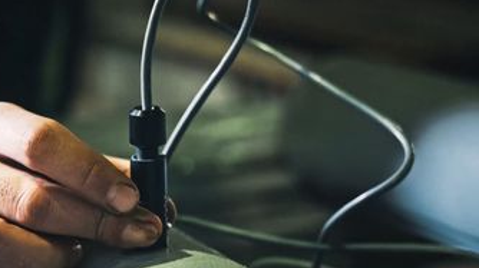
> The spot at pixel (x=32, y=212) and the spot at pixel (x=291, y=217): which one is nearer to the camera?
The spot at pixel (x=32, y=212).
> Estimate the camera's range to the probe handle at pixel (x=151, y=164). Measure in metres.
Roughly 0.523 m.
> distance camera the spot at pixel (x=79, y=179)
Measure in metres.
Roughly 0.514 m.
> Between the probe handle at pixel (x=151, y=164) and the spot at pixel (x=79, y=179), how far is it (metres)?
Roughly 0.031 m.
